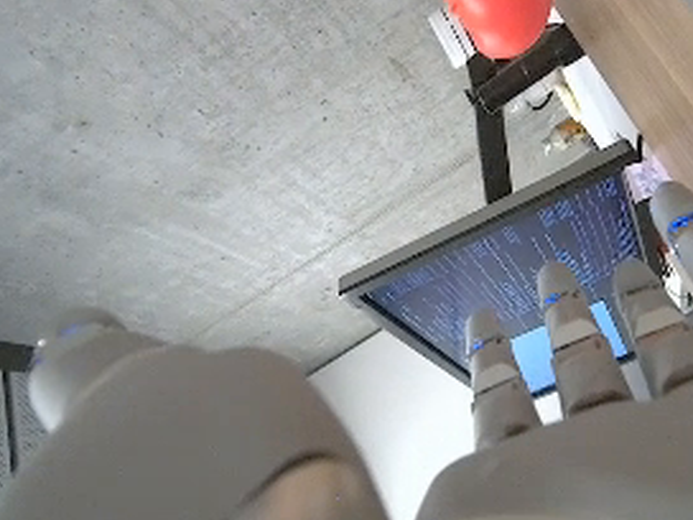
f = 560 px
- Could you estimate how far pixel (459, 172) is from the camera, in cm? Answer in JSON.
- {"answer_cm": 176.7}
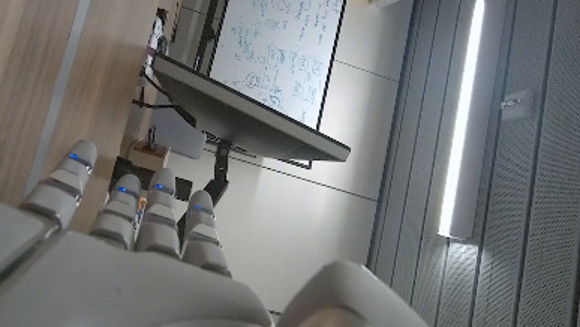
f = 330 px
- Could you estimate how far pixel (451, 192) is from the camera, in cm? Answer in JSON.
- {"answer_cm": 186.0}
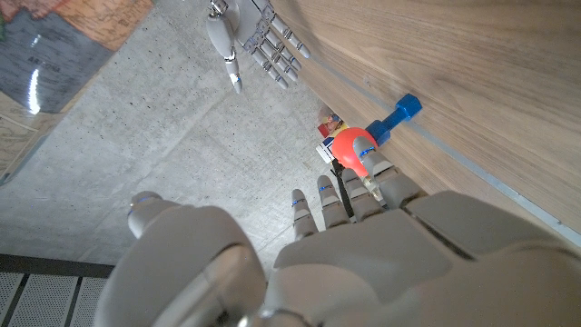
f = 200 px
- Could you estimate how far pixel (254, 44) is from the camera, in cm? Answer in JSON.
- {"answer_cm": 41.3}
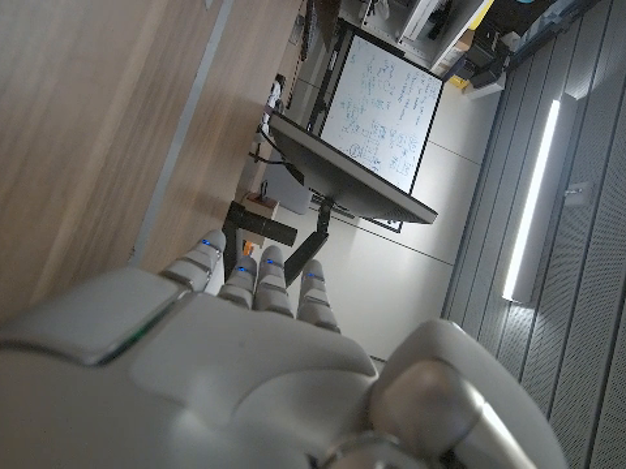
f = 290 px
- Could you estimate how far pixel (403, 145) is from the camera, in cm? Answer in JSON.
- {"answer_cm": 218.4}
